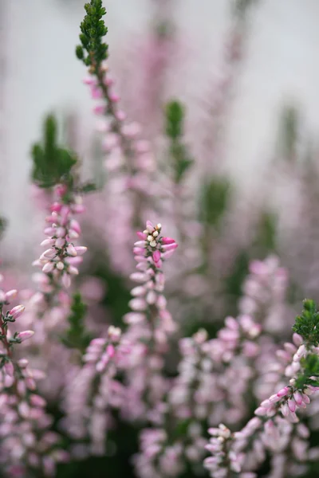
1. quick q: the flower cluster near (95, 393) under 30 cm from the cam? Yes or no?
yes
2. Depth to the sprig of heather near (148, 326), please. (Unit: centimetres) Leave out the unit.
19.5
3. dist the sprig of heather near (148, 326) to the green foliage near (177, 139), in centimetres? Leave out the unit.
5.8
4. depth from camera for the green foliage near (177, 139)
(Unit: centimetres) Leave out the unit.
21.7
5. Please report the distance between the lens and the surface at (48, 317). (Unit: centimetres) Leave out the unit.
20.0
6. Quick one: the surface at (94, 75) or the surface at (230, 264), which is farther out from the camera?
surface at (230, 264)
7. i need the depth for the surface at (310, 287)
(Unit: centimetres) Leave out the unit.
25.1
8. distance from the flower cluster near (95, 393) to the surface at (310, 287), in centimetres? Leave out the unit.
8.9
